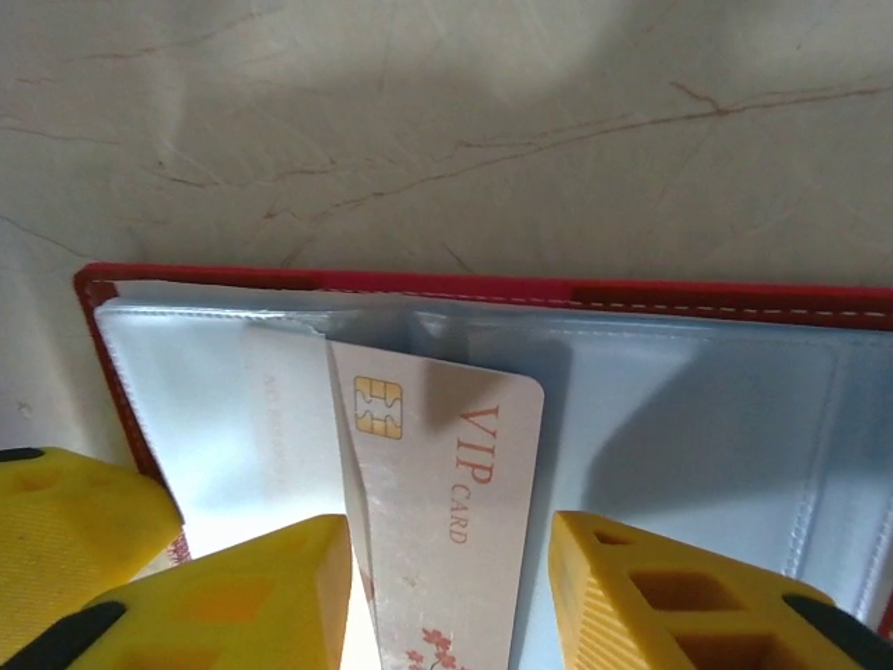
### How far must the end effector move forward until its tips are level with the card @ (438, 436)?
1.0 cm or so.

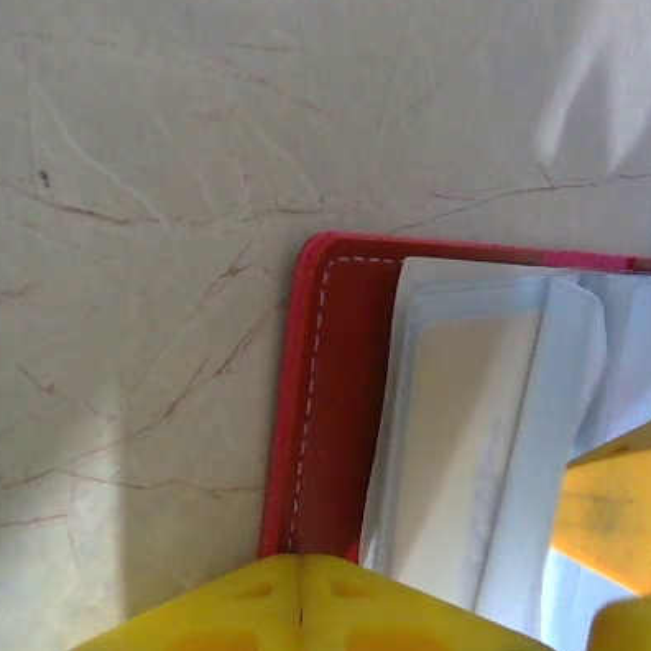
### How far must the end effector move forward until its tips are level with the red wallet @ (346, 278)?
1.6 cm or so.

